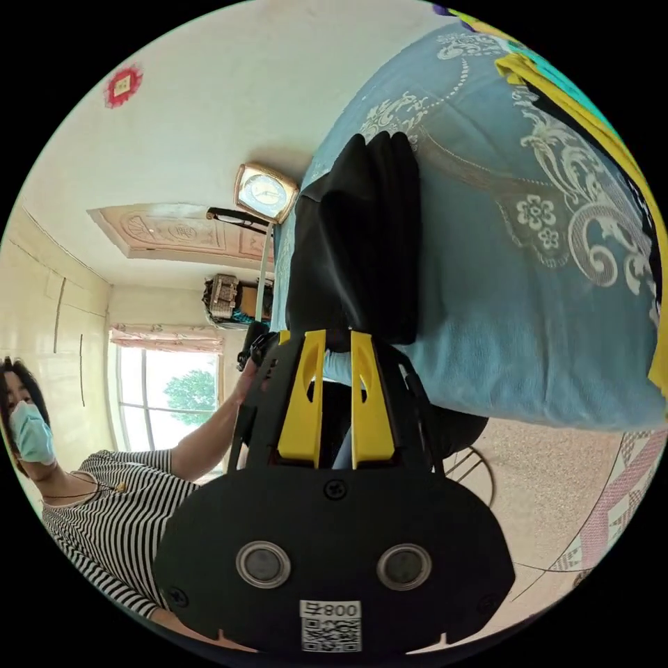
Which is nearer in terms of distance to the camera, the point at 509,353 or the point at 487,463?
the point at 509,353

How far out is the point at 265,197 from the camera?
3.323 feet

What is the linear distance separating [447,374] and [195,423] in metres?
4.227

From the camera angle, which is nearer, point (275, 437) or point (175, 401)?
point (275, 437)

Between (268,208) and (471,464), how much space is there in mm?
1824

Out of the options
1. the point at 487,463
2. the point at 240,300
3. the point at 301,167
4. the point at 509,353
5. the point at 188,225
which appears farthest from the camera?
the point at 240,300

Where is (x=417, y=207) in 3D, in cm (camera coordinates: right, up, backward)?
(11.1, 18.2, -22.3)

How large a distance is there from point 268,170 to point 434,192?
1075 millimetres

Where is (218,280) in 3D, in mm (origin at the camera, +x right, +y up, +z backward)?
(-1623, 787, -2296)

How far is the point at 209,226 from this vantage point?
1442 mm

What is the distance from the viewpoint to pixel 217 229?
1522 mm

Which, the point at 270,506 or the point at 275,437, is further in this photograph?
the point at 275,437

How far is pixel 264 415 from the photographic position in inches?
2.76

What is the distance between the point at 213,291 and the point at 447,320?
9.231 feet

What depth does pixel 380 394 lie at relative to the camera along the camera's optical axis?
0.263 feet

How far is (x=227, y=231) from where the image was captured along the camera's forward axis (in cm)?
157.1

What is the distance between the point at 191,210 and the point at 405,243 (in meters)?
1.876

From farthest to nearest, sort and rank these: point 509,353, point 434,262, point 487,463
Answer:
point 487,463, point 434,262, point 509,353

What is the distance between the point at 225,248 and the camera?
1.905m

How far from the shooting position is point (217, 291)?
2.284 metres

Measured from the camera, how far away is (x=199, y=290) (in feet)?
9.367

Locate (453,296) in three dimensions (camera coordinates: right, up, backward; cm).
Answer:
(12.3, 4.4, -18.4)

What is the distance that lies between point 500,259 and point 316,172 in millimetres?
891
